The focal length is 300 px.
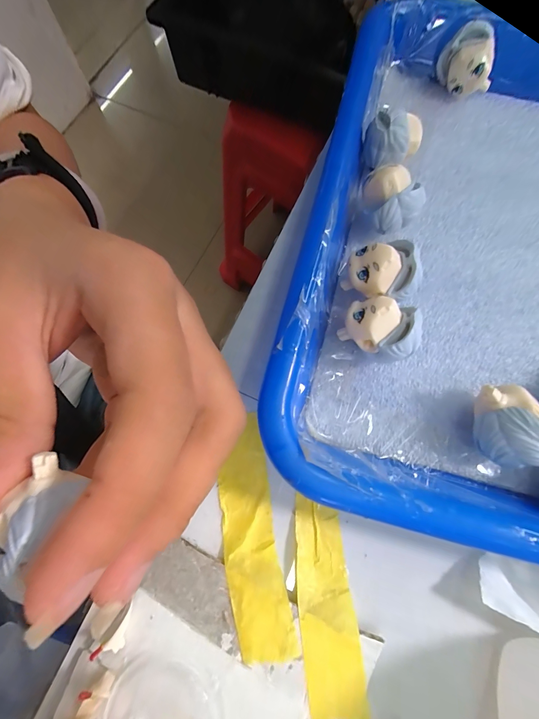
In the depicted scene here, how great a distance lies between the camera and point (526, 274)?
132 mm

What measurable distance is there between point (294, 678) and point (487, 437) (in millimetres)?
104

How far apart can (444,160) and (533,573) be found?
174mm

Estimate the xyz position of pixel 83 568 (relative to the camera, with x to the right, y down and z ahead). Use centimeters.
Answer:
(-3.3, 3.7, 5.3)

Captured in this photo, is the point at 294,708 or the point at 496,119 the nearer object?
the point at 294,708

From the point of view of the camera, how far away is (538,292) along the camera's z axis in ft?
0.430

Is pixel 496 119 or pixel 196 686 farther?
pixel 496 119

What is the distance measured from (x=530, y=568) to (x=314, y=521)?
0.079 metres

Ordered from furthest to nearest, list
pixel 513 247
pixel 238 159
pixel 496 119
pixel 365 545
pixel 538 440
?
pixel 238 159 → pixel 496 119 → pixel 513 247 → pixel 365 545 → pixel 538 440

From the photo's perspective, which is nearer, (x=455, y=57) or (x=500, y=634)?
(x=500, y=634)

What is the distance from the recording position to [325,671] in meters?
0.101

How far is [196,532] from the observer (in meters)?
0.114

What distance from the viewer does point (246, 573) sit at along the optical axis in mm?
108

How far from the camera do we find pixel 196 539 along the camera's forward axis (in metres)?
0.114

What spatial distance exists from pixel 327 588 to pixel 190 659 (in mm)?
51

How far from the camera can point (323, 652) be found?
4.00 inches

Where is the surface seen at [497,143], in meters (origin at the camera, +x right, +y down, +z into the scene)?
(0.116, -0.110, 0.151)

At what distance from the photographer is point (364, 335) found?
108 mm

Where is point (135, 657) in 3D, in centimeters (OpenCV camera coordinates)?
(-4.5, 9.9, 9.9)

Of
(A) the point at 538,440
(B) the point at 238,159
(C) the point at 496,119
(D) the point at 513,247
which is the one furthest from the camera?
(B) the point at 238,159

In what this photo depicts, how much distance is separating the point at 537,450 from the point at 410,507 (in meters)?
0.045

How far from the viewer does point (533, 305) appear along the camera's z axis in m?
0.130

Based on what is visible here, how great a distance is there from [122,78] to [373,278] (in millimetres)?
2281
